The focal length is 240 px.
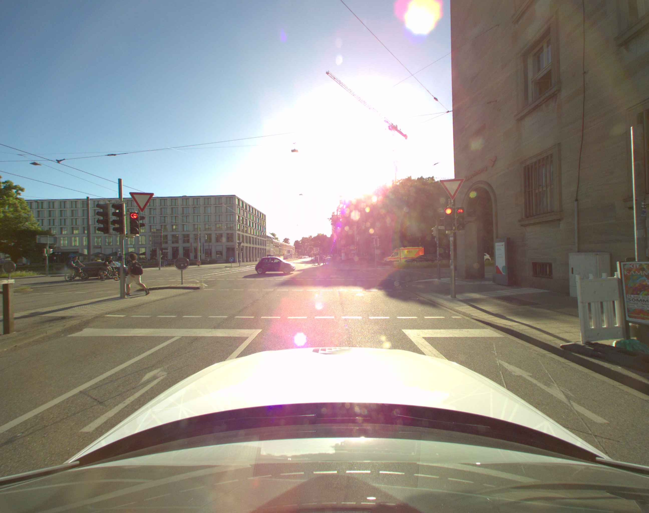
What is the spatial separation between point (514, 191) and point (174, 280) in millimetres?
20669

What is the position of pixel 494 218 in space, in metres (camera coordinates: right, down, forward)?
(7.47, -1.64, 10.94)

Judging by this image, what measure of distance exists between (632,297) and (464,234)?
35.1ft

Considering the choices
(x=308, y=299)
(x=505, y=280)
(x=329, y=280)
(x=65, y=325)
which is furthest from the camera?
(x=329, y=280)

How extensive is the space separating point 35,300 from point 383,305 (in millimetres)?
13545

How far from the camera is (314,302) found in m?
8.35

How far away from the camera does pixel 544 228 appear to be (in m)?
8.46

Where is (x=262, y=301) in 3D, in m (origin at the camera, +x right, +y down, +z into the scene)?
(-2.30, 1.59, 8.43)

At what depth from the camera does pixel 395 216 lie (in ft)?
147

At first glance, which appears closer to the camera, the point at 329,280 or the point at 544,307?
the point at 544,307

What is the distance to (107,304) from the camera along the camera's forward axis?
310 inches

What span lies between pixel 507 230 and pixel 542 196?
1785 millimetres

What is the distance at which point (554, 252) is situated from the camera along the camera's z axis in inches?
320

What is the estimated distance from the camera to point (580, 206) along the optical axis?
7.24 meters

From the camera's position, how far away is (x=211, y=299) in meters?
8.89

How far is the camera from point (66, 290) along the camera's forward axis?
41.3ft

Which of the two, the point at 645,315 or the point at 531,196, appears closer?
the point at 645,315

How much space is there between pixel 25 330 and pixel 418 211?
5091 cm

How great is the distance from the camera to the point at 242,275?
20.3m

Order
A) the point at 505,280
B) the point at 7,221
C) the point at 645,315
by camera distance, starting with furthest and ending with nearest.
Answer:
the point at 7,221, the point at 505,280, the point at 645,315

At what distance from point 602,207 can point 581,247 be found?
123cm

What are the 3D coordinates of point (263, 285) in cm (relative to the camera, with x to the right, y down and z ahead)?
(-350, 162, 1289)

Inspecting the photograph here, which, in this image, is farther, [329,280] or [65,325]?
[329,280]
